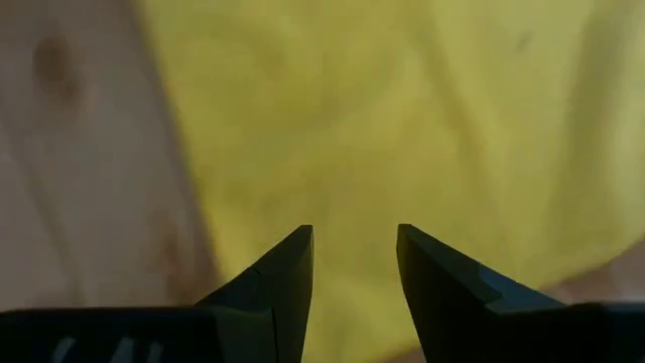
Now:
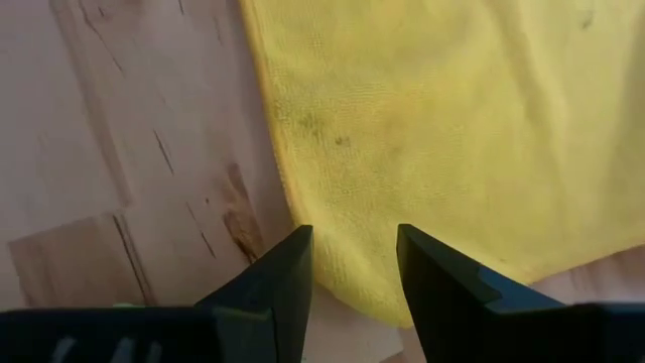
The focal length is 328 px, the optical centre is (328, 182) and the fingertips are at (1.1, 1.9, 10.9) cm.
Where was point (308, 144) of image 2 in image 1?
[234, 209]
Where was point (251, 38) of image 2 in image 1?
[175, 121]
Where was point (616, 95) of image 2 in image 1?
[559, 118]
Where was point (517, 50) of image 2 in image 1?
[446, 87]
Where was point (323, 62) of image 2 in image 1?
[243, 130]
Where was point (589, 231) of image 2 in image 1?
[533, 261]
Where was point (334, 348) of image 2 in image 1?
out of view
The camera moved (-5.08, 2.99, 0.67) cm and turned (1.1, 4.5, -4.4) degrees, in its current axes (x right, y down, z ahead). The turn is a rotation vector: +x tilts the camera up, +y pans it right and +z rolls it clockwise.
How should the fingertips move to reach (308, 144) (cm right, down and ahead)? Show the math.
Same point in image 1: (234, 209)
Lens distortion: small
Corrected for the turn = (234, 209) rotated by (-1.1, -4.5, 4.4) degrees = (203, 208)
Shift in x = 203 − 308 = -105 px
Pixels from centre = 203 − 328 = -125 px
Depth = (focal length × move right − pixels from centre × move ahead) / shift = (328 × (-5.08) − (-125) × 0.67) / (-105) = (-1666.24 − (-83.75)) / (-105) = -1582.49 / (-105) = 15.1 cm
Right of the camera = (x − centre x) × depth / focal length = (308 − 328) × 15.1 / 328 = -0.9 cm
Down from the camera = (y − centre y) × depth / focal length = (144 − 182) × 15.1 / 328 = -1.7 cm
From the fingertips = (right, down, depth) − fingertips = (-0.9, -1.7, 15.1) − (1.1, 1.9, 10.9) = (-2.0, -3.6, 4.2) cm
Between the fingers? no
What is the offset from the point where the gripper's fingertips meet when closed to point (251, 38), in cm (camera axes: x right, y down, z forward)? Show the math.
Same point in image 1: (175, 121)
Lens distortion: small
Corrected for the turn = (175, 121) rotated by (-1.1, -4.5, 4.4) degrees = (148, 112)
Shift in x = 148 − 251 = -103 px
Pixels from centre = 148 − 328 = -180 px
Depth = (focal length × move right − pixels from centre × move ahead) / shift = (328 × (-5.08) − (-180) × 0.67) / (-103) = (-1666.24 − (-120.6)) / (-103) = -1545.64 / (-103) = 15.0 cm
Right of the camera = (x − centre x) × depth / focal length = (251 − 328) × 15.0 / 328 = -3.5 cm
Down from the camera = (y − centre y) × depth / focal length = (38 − 182) × 15.0 / 328 = -6.6 cm
From the fingertips = (right, down, depth) − fingertips = (-3.5, -6.6, 15.0) − (1.1, 1.9, 10.9) = (-4.6, -8.5, 4.1) cm
Between the fingers? no
